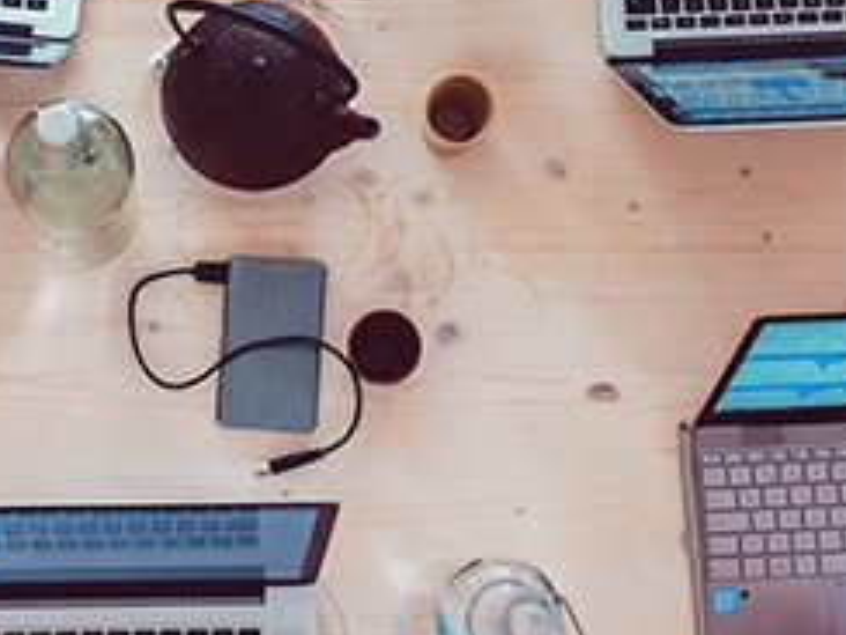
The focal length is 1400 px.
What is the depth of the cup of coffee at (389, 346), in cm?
111.0
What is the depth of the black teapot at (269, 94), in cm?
100.0
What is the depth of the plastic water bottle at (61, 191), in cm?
106.5
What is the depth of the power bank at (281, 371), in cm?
110.8
